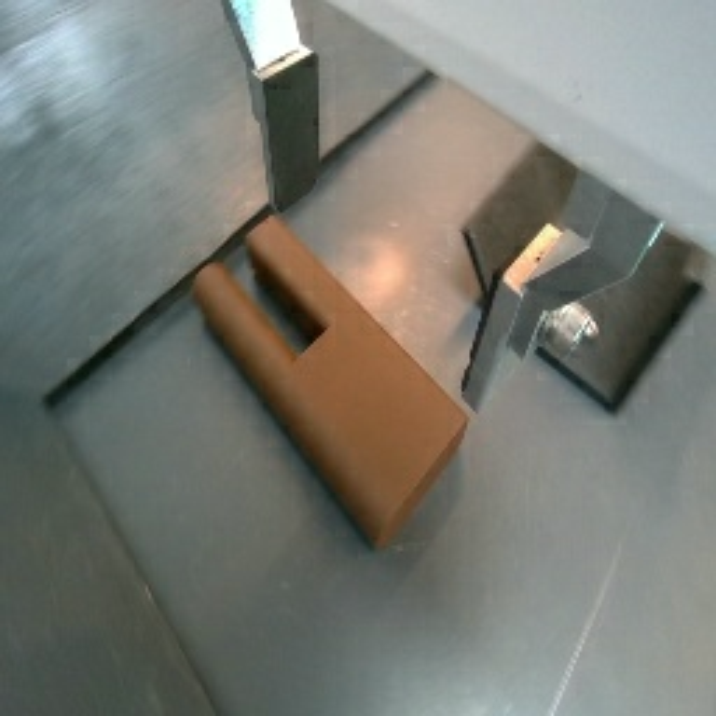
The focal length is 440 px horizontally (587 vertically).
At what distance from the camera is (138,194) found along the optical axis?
0.829ft

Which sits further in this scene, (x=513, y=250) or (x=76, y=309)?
(x=513, y=250)

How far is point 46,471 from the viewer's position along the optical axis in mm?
198

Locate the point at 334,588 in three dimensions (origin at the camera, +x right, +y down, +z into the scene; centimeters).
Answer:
(-0.7, 7.6, 19.4)

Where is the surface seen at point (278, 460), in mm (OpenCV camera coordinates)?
(-36, 38, 222)

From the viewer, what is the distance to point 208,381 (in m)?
0.24

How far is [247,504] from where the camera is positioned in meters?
0.21

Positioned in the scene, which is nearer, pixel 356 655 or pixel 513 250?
pixel 356 655

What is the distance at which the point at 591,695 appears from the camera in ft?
0.57

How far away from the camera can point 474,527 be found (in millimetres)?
205

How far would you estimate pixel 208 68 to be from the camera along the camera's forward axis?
27.5 centimetres

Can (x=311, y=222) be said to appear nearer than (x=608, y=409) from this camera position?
No

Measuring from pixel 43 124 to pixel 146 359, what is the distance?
0.350 feet

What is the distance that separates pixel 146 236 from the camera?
0.26 metres

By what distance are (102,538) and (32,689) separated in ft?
0.19

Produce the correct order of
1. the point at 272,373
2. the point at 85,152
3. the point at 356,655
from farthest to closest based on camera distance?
the point at 85,152 > the point at 272,373 > the point at 356,655

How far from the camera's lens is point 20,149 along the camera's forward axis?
226mm

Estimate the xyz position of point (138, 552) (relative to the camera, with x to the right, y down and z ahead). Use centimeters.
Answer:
(-9.8, 6.7, 20.2)

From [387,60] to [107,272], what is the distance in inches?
9.52

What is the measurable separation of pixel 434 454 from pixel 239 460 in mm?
98

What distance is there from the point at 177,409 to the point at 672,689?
0.24 metres

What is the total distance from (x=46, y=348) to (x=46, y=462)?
53 millimetres

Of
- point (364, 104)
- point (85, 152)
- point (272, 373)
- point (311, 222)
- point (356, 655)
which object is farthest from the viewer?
point (364, 104)
